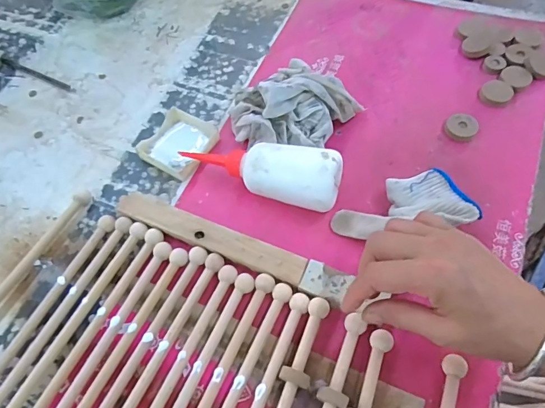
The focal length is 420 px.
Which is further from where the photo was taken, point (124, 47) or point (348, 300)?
point (124, 47)

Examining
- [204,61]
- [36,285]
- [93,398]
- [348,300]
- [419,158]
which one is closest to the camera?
[348,300]

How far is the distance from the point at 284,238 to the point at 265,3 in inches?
15.10

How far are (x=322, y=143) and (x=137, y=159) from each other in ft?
0.726

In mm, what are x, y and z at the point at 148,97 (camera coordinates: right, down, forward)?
(-163, -139, 549)

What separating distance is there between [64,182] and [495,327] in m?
0.461

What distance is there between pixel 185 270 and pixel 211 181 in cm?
11.0

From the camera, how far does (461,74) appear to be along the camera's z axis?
1.720 ft

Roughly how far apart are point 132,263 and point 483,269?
0.320 metres

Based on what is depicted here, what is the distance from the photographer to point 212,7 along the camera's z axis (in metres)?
0.628

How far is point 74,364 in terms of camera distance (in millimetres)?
384

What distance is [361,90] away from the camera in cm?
52.8

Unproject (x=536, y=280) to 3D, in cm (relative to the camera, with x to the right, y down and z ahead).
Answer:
(40.8, 11.8, 64.6)

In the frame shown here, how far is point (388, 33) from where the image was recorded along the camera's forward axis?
0.569 metres

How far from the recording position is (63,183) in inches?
19.39

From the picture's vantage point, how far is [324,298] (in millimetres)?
384

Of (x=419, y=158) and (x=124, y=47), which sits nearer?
(x=419, y=158)

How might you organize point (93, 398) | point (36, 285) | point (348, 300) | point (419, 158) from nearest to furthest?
point (348, 300) → point (93, 398) → point (36, 285) → point (419, 158)

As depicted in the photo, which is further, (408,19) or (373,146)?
(408,19)

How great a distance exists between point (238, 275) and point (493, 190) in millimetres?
283

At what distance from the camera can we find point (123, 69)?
1.890 ft

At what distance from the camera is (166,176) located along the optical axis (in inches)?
19.20

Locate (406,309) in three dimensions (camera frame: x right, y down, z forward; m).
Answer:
(0.099, 0.078, 0.310)
